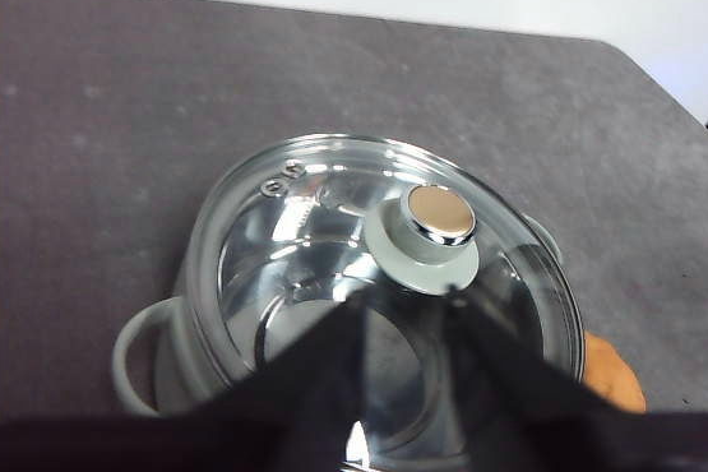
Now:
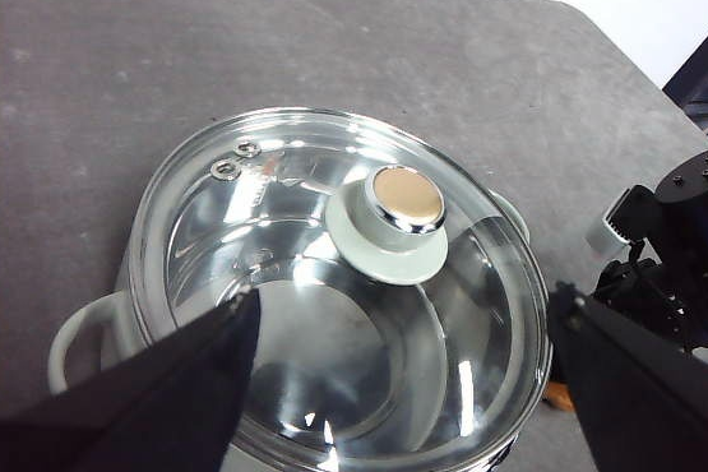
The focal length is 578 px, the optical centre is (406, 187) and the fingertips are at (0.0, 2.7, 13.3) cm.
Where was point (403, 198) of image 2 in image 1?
[436, 213]
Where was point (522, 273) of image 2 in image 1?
[553, 290]
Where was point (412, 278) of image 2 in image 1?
[445, 289]
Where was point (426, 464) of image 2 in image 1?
[458, 467]
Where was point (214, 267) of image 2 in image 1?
[262, 283]
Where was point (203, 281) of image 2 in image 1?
[250, 296]
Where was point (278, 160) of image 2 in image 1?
[321, 183]
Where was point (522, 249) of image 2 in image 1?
[553, 268]
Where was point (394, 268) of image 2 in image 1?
[428, 279]
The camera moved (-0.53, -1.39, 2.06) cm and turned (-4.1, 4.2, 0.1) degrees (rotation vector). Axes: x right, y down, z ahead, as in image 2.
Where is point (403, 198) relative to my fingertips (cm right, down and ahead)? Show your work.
In image 1: (436, 213)
Lens distortion: small
With the camera's turn undone = (436, 213) rotated by (4.1, -4.2, -0.1) degrees = (394, 172)
Parallax in y = 172 − 198 = -26 px
Pixels from centre = 172 − 187 = -15 px
Depth = (focal length × move down − pixels from centre × move ahead) / parallax = (578 × (-1.39) − (-15) × 2.06) / (-26) = (-803.42 − (-30.9)) / (-26) = -772.52 / (-26) = 29.7 cm
Right of the camera = (x − centre x) × depth / focal length = (403 − 406) × 29.7 / 578 = -0.2 cm
Down from the camera = (y − centre y) × depth / focal length = (198 − 187) × 29.7 / 578 = 0.6 cm
From the fingertips = (right, down, depth) − fingertips = (-0.2, 0.6, 29.7) − (0.0, 2.7, 13.3) = (-0.2, -2.1, 16.4) cm
Between the fingers? no
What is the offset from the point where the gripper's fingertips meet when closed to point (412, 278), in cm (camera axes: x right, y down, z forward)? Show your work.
In image 1: (445, 289)
Lens distortion: small
With the camera's turn undone = (445, 289) rotated by (4.1, -4.2, -0.1) degrees = (403, 247)
Parallax in y = 247 − 278 = -31 px
Pixels from centre = 247 − 187 = 60 px
Depth = (focal length × move down − pixels from centre × move ahead) / parallax = (578 × (-1.39) − 60 × 2.06) / (-31) = (-803.42 − 123.6) / (-31) = -927.02 / (-31) = 29.9 cm
Right of the camera = (x − centre x) × depth / focal length = (412 − 406) × 29.9 / 578 = 0.3 cm
Down from the camera = (y − centre y) × depth / focal length = (278 − 187) × 29.9 / 578 = 4.7 cm
From the fingertips = (right, down, depth) − fingertips = (0.3, 4.7, 29.9) − (0.0, 2.7, 13.3) = (0.3, 2.0, 16.6) cm
Between the fingers? no
